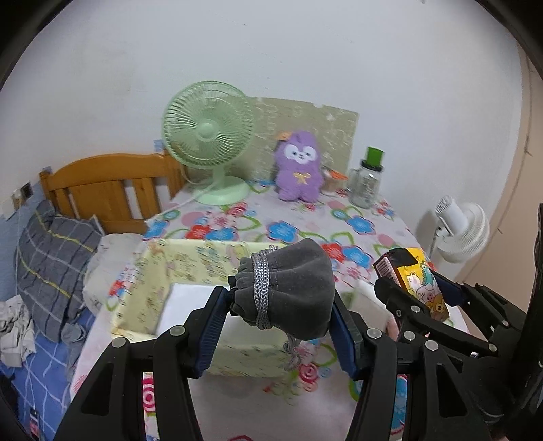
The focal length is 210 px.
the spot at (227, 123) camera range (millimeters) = 395
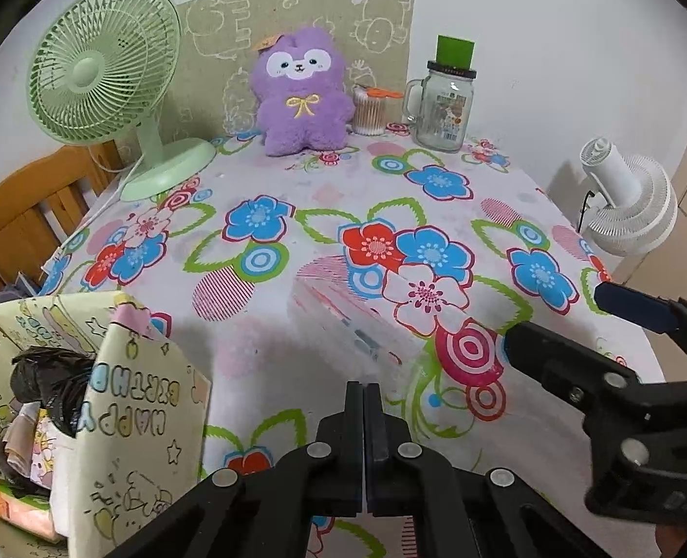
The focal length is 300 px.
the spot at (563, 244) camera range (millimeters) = 281
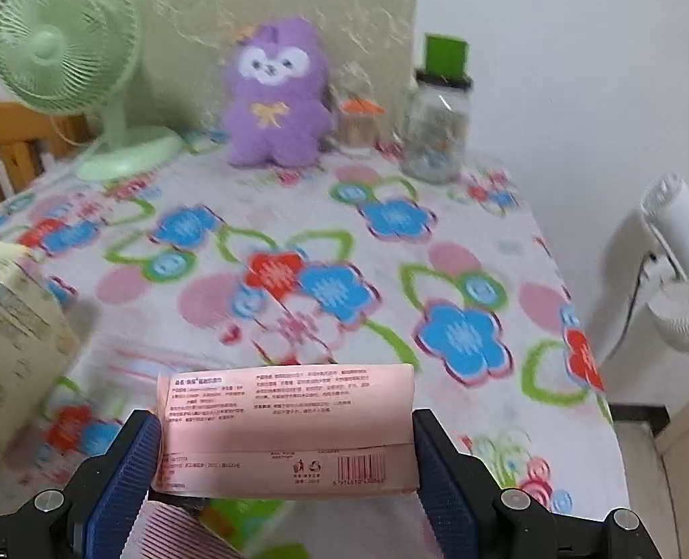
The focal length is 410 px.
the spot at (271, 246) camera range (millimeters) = 384
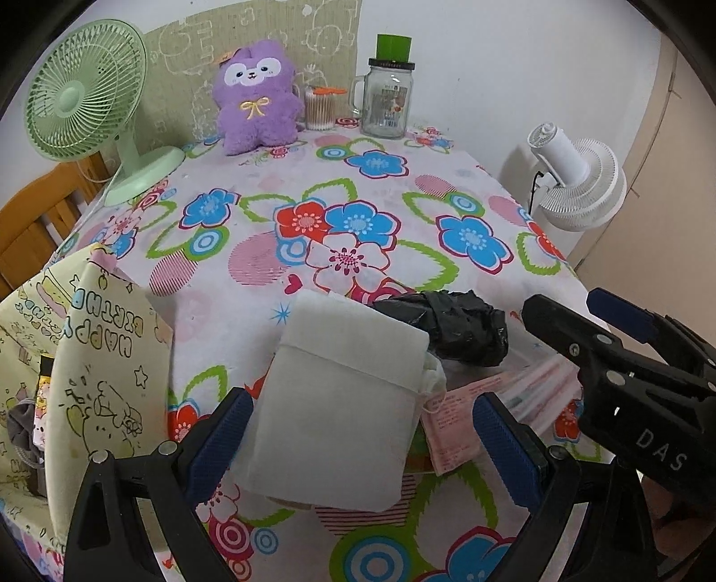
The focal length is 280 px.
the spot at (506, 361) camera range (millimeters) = 179
